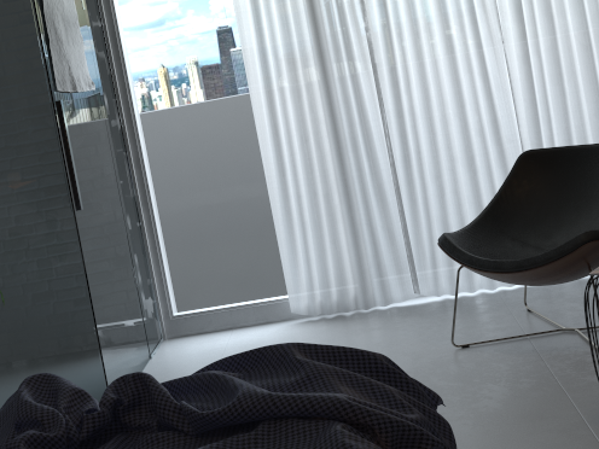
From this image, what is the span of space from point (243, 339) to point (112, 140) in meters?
1.13

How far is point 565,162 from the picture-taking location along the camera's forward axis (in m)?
4.61

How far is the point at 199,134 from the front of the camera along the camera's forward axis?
17.5 ft

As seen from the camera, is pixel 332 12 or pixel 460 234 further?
pixel 332 12

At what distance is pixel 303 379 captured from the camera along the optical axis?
2163 mm

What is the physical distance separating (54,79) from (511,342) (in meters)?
2.09

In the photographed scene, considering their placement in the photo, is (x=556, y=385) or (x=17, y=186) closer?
(x=556, y=385)

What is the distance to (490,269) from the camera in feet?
13.5

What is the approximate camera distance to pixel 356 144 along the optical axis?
204 inches

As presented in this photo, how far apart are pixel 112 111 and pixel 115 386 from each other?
302 cm

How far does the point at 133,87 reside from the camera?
5.30 m

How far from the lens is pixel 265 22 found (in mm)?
5142

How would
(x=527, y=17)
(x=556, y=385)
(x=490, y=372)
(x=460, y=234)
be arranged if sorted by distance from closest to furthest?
(x=556, y=385) < (x=490, y=372) < (x=460, y=234) < (x=527, y=17)

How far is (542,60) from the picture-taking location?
5.11 metres

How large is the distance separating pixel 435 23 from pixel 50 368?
7.92 feet

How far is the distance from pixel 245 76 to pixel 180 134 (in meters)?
0.44

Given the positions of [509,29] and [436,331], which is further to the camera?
[509,29]

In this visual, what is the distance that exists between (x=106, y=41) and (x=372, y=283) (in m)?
1.77

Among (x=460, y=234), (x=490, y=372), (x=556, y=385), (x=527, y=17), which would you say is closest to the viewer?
(x=556, y=385)

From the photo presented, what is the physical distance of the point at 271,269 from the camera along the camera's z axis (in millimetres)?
5415

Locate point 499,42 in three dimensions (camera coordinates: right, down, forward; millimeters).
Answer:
(939, -859, 5077)

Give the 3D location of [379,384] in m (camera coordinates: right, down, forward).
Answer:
(0.16, 0.31, 2.17)

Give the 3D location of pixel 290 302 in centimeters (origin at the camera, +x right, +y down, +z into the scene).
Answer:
(-5, 38, 531)
